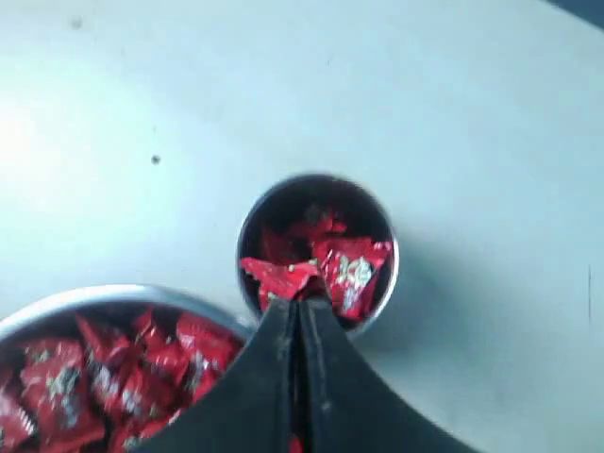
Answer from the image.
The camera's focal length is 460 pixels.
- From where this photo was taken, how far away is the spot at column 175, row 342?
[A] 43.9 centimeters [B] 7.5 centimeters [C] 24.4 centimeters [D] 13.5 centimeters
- C
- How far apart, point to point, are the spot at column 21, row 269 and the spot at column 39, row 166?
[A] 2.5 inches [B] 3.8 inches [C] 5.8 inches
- A
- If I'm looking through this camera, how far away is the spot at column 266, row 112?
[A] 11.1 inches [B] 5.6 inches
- A
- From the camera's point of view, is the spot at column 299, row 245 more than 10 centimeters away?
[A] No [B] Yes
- B
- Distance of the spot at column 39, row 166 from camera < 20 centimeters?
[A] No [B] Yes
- A
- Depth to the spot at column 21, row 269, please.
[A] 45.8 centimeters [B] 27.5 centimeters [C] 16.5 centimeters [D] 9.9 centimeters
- B
